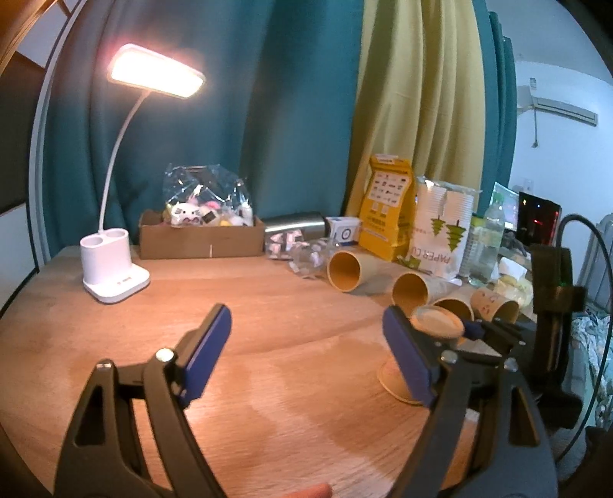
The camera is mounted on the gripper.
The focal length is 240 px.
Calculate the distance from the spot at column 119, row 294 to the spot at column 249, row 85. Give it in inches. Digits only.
20
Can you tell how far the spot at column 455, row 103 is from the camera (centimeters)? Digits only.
69
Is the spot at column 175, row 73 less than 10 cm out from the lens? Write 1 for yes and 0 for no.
0
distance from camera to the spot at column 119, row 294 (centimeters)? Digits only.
24
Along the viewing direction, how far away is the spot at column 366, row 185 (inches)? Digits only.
25
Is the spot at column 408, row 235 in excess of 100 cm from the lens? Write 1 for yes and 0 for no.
0
